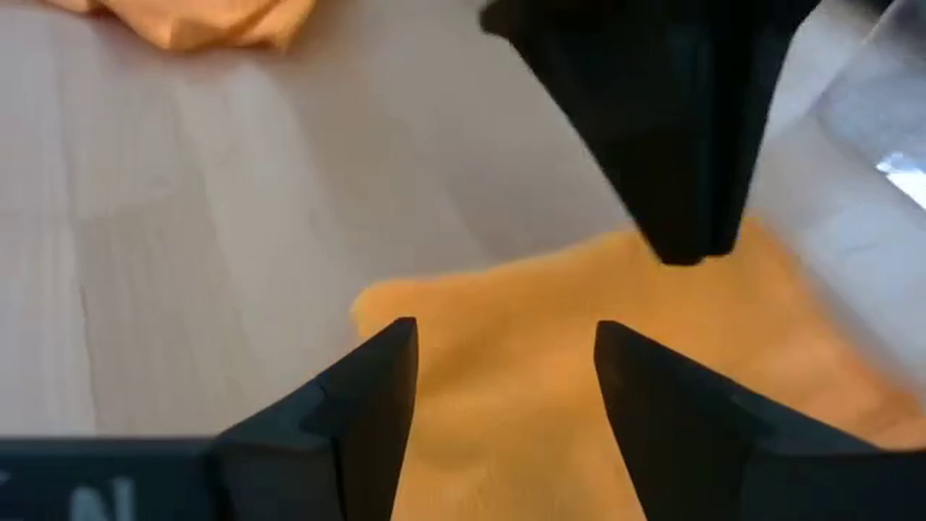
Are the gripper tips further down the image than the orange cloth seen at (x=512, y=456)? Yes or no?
no
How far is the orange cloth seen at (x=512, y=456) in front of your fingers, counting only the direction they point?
about 1 in
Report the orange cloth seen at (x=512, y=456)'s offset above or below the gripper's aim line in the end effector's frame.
2 in down
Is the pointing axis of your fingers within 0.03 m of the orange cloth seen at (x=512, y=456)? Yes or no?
no
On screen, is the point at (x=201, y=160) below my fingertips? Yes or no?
no
